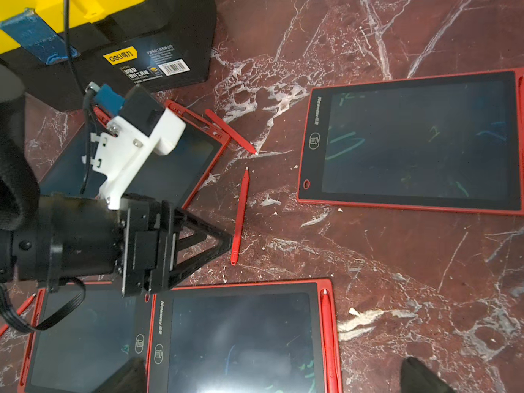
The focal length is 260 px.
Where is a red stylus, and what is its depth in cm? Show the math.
Location: (245, 179)
Edge pixels: (233, 264), (247, 167)
Apparent size = √((247 − 233)² + (264 − 167)²) = 98 px
Real size ≈ 11.8 cm
Distance = focal length × real size / apparent size = 260 × 11.8 / 98 = 31.3 cm
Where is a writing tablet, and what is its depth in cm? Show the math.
Location: (422, 143)
Edge pixels: (419, 78), (419, 209)
Apparent size = 209 − 78 = 131 px
Real size ≈ 14.3 cm
Distance = focal length × real size / apparent size = 260 × 14.3 / 131 = 28.4 cm
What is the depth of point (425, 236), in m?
0.25
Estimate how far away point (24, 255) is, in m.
0.16
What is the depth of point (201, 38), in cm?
37.5
